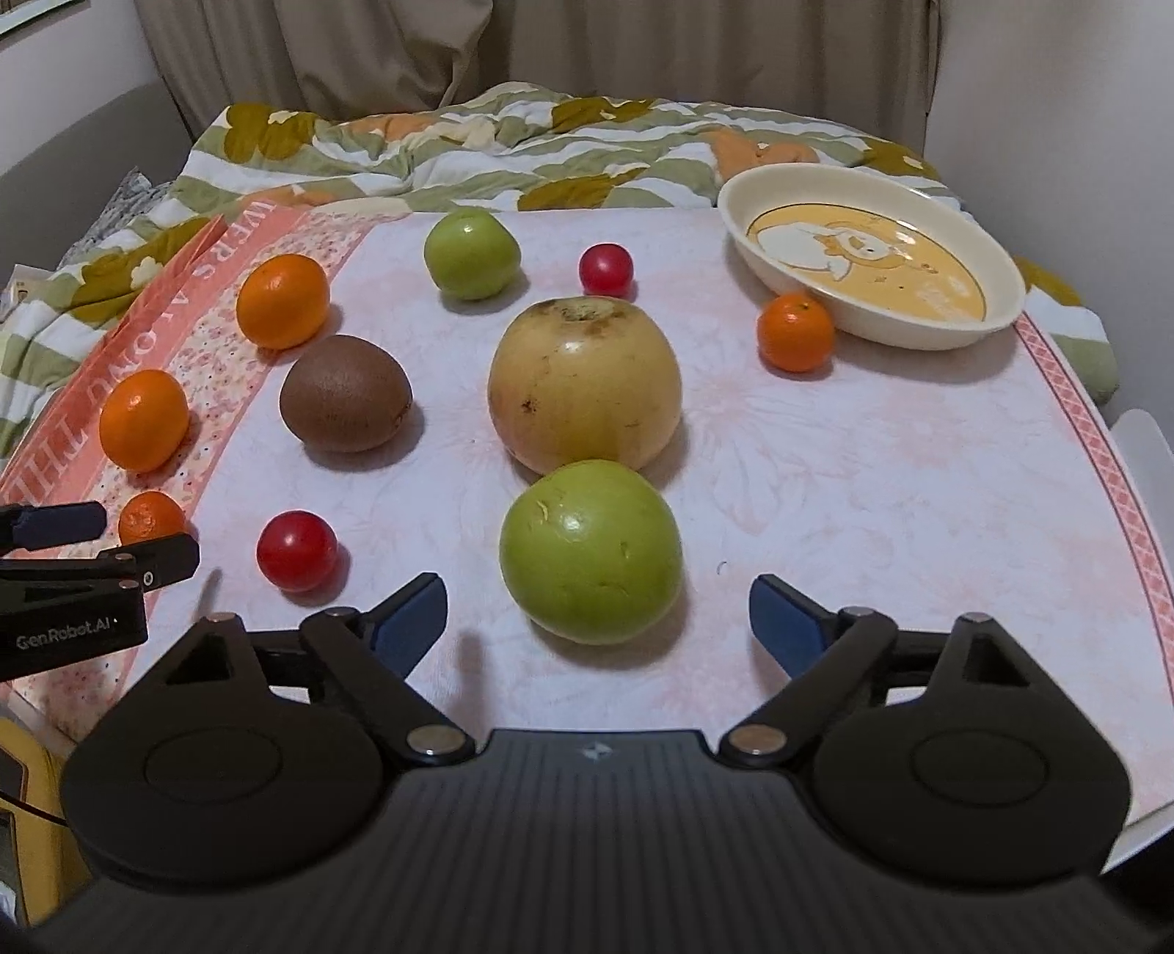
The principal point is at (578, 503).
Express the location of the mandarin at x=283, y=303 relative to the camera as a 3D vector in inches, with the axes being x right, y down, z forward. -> -6.7, -3.2, 10.2
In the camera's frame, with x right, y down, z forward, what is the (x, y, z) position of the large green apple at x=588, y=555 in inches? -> -0.1, 1.1, 5.6
